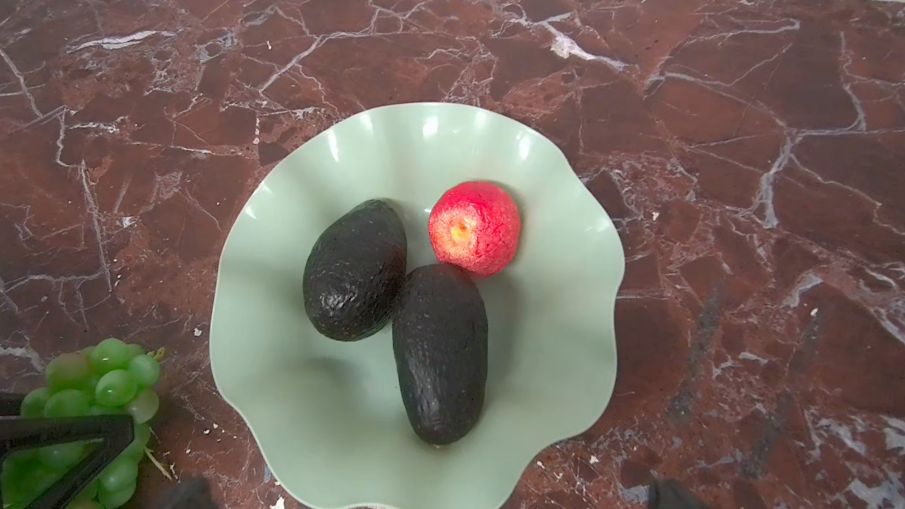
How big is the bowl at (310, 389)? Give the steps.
Actual size ≈ 22.0 cm
Edges: (391, 508), (447, 103)
Apparent size = √((447 − 391)² + (508 − 103)²) = 409 px
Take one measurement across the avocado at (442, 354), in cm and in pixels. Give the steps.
Actual size ≈ 5.0 cm
Edges: (394, 354), (487, 354)
Apparent size = 487 − 394 = 93 px
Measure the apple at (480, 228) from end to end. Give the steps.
Actual size ≈ 5.5 cm
Edges: (434, 207), (517, 246)
Apparent size = √((517 − 434)² + (246 − 207)²) = 92 px
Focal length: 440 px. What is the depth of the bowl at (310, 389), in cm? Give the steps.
Depth = focal length × actual size ÷ apparent size = 440 × 22.0 ÷ 409 = 23.7 cm
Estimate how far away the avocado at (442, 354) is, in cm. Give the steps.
Depth = focal length × actual size ÷ apparent size = 440 × 5.0 ÷ 93 = 23.7 cm
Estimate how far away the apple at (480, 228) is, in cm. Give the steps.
Depth = focal length × actual size ÷ apparent size = 440 × 5.5 ÷ 92 = 26.3 cm
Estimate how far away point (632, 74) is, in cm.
36.1
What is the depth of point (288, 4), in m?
0.458
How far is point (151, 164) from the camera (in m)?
0.387
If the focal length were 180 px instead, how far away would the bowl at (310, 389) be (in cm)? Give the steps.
Depth = focal length × actual size ÷ apparent size = 180 × 22.0 ÷ 409 = 9.7 cm
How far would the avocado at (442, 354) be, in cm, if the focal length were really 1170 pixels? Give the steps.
Depth = focal length × actual size ÷ apparent size = 1170 × 5.0 ÷ 93 = 62.9 cm
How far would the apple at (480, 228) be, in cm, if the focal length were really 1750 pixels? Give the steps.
Depth = focal length × actual size ÷ apparent size = 1750 × 5.5 ÷ 92 = 104.6 cm
